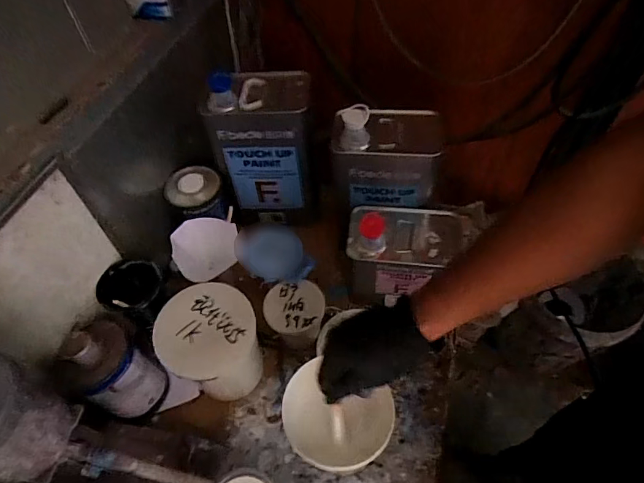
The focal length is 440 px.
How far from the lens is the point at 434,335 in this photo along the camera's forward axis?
16.16 inches

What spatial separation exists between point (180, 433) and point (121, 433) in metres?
0.08

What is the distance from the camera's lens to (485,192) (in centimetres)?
117.7

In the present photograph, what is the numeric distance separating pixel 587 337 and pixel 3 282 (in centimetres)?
115.1

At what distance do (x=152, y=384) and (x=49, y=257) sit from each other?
25.2 cm

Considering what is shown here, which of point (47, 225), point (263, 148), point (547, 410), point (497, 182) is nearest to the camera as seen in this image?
point (47, 225)

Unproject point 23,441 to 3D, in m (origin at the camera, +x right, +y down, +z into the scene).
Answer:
(-0.275, 0.185, 0.408)

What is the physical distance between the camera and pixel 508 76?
0.83 metres

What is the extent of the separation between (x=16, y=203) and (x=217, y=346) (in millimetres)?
306

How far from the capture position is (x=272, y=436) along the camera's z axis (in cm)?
68.4

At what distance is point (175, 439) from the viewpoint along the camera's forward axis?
0.67 meters

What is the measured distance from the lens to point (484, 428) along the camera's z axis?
1.28m

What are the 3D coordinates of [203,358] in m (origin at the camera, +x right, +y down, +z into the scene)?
(-0.162, 0.159, 0.603)

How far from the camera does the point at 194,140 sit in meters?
0.88

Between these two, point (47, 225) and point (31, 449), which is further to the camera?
point (47, 225)

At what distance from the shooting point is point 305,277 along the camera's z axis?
0.73 m

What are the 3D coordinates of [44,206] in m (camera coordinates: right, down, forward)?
(-0.360, -0.046, 0.574)

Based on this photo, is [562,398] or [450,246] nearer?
[450,246]

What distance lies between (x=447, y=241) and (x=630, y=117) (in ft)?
1.78

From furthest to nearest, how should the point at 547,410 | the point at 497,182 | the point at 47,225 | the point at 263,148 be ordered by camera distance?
the point at 547,410, the point at 497,182, the point at 263,148, the point at 47,225

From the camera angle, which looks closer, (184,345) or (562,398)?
(184,345)

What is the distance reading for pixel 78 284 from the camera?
655mm

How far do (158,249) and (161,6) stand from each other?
17.47 inches
